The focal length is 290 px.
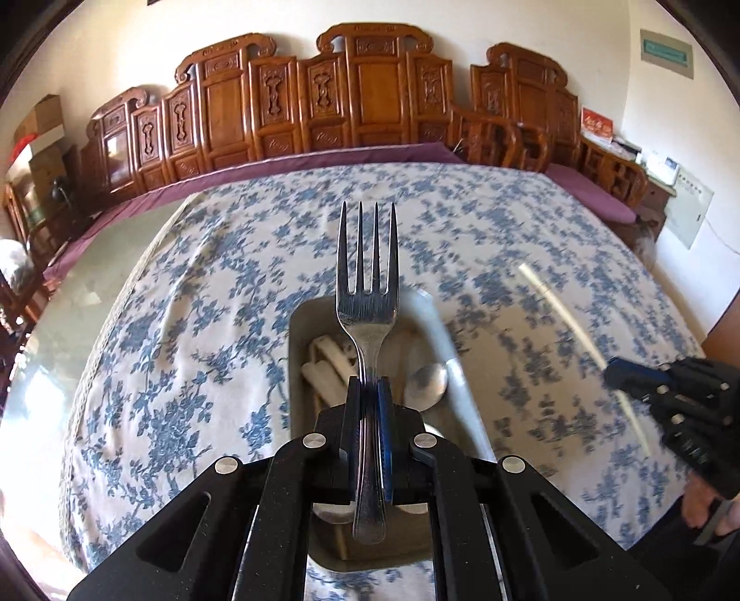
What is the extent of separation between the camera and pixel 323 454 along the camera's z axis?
0.252ft

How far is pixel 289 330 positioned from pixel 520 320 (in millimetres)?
245

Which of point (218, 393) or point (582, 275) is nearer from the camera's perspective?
point (218, 393)

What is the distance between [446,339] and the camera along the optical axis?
21.3 centimetres

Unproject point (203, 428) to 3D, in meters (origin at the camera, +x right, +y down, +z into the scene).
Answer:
(-0.151, 0.104, 0.211)

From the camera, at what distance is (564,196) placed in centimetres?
56.3

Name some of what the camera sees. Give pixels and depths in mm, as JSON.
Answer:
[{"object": "metal fork", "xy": [369, 296], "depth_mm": 149}]

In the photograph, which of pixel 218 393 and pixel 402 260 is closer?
pixel 218 393

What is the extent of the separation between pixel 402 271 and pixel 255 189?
0.424 metres

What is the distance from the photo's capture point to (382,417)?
9.2 cm

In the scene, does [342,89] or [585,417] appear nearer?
[585,417]

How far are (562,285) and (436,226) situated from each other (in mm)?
211

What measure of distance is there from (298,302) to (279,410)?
13.1cm

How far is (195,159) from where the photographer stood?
3.382ft

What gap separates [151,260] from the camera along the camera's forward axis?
0.396 m

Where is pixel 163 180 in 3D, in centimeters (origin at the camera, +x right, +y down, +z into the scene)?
(-105.2, -68.2, 104.9)

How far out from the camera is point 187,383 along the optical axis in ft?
0.785

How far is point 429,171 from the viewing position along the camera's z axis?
595 mm
